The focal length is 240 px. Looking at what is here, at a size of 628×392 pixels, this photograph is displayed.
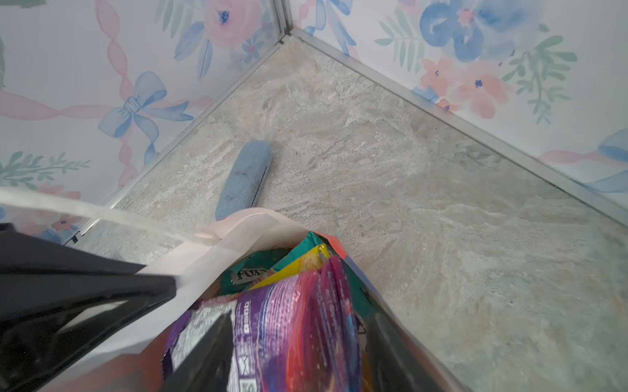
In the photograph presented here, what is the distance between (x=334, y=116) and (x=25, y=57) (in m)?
0.47

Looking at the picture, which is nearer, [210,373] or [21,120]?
[210,373]

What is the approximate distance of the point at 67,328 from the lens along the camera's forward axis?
0.12m

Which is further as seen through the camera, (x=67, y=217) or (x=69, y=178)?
(x=67, y=217)

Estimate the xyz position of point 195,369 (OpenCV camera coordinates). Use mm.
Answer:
(-32, 43, 64)

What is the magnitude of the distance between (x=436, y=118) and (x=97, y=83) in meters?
0.60

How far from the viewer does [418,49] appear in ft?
1.41

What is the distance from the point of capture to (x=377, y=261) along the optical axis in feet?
1.26

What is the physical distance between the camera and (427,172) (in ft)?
1.39

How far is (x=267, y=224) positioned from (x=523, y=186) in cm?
43.2

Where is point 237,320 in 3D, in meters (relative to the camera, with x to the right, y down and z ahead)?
(-0.046, 0.069, 0.144)

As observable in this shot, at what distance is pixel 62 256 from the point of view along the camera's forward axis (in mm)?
112

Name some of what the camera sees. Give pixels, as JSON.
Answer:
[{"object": "yellow packet", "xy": [304, 263]}, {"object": "teal packet", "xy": [250, 275]}]

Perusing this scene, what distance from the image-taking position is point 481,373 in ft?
1.08

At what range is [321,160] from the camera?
450mm

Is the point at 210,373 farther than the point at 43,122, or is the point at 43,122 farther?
the point at 43,122

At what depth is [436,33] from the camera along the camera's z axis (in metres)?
0.39

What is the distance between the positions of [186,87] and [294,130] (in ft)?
0.86
